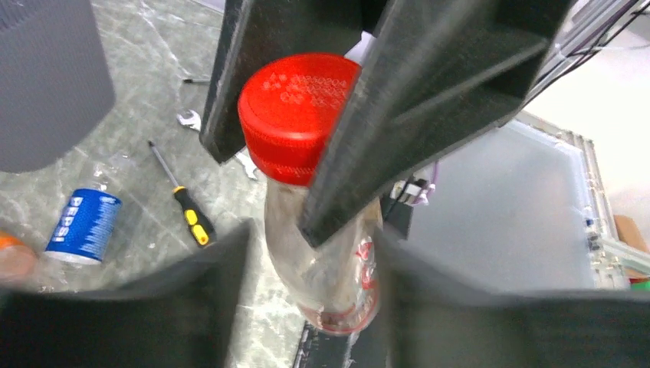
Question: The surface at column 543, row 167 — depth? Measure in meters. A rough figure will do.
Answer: 0.73

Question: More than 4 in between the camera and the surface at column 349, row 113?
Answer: no

